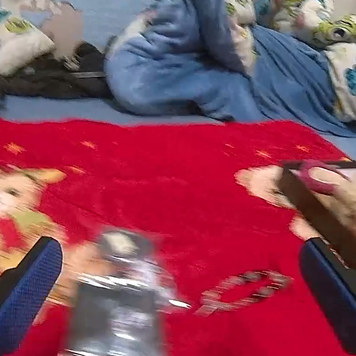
1. which is nearer, the red blanket at (179, 171) or the shiny foil packet at (117, 319)
shiny foil packet
2. What's the range from the camera to pixel (52, 65), in millimetres? Digits only.
843
3. What depth would a depth sensor at the camera report for pixel (96, 41), in millimetres? Digits only.
1031
4. What's the depth to pixel (139, 265), in millimetres? Digits only.
251
